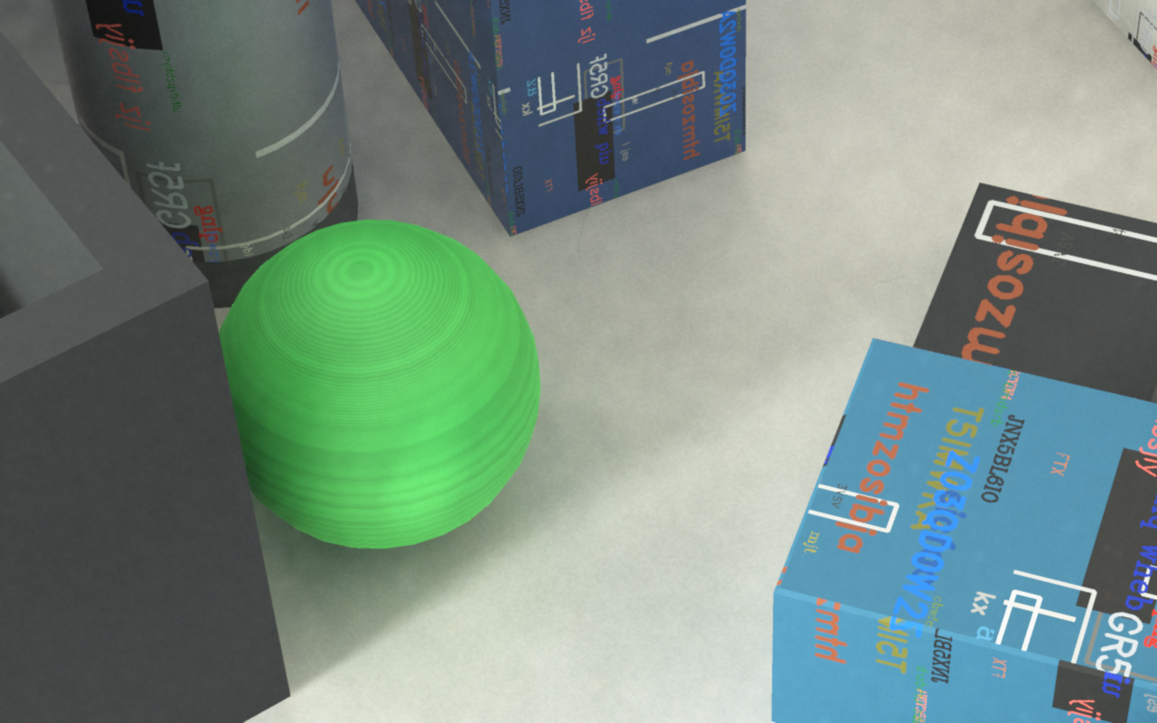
The distance separating the ball @ 380,383 and the spot at pixel 339,382 is roughly 0.8 centimetres.
From where the picture was taken, the ball @ 380,383 is about 54.9 centimetres away.
The distance from the spot at pixel 903,483 to the spot at pixel 1086,592 is 3.9 centimetres.
From where the picture was taken, the spot at pixel 118,154 is about 61.6 centimetres away.
The spot at pixel 764,41 sits 69.7 centimetres from the camera.
The spot at pixel 903,483 has a depth from the camera of 50.7 centimetres.
